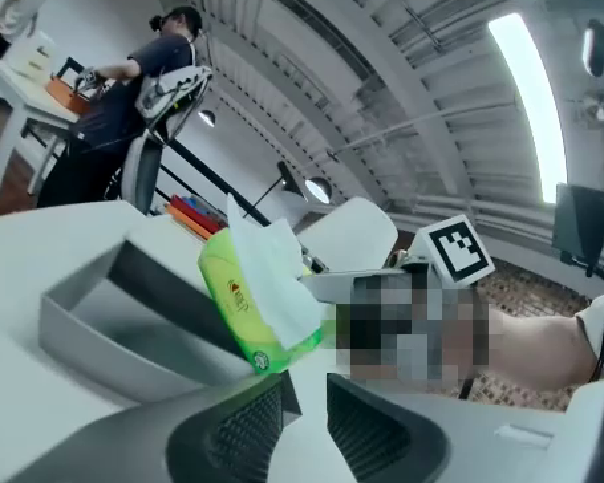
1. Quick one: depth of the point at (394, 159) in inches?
112.9 inches.
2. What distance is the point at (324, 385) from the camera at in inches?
14.3 inches.
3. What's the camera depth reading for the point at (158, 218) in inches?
10.6 inches.
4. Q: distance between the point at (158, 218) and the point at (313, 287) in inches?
10.0 inches.
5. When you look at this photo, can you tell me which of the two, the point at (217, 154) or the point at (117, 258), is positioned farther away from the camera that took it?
The point at (217, 154).
